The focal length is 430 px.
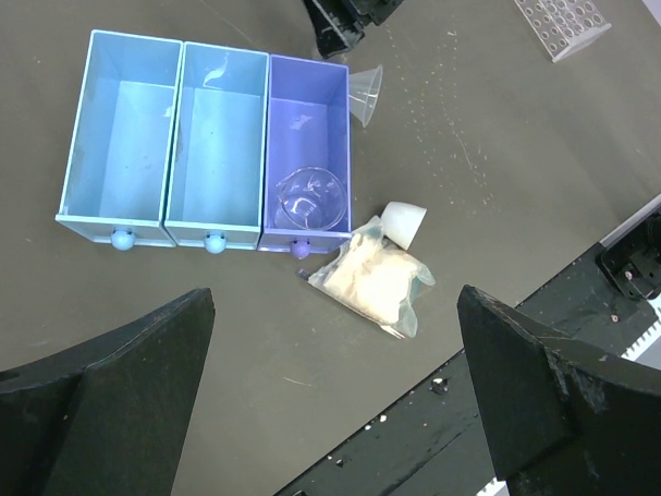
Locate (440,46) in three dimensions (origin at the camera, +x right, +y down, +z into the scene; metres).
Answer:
(0.134, -0.247, 0.514)

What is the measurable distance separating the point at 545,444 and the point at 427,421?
14.03 inches

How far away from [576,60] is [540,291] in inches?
12.85

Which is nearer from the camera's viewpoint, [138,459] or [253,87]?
[138,459]

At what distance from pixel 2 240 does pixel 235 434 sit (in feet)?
0.87

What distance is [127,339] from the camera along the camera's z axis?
0.10 meters

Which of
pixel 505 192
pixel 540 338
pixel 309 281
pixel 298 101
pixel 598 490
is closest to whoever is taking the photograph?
pixel 598 490

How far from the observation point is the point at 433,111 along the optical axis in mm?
493

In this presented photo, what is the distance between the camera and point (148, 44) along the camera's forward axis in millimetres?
361

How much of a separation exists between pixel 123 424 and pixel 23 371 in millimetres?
22

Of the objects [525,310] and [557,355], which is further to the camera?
[525,310]

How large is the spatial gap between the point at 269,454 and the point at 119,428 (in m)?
0.33

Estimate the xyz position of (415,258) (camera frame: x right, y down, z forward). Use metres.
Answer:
(0.085, 0.011, 0.429)

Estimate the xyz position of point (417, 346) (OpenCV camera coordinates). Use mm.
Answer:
(88, 99, 431)

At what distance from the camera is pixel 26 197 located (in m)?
0.38

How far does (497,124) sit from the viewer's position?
0.51m

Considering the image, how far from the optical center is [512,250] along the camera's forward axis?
47.9 centimetres

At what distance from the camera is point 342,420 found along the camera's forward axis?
400 millimetres

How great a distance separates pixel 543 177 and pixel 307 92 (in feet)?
0.99

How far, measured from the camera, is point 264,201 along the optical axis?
1.176ft

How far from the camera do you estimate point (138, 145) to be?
0.41m

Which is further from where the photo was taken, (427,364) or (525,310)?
(525,310)

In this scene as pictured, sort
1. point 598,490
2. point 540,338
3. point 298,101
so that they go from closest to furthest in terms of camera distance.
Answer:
point 598,490 < point 540,338 < point 298,101
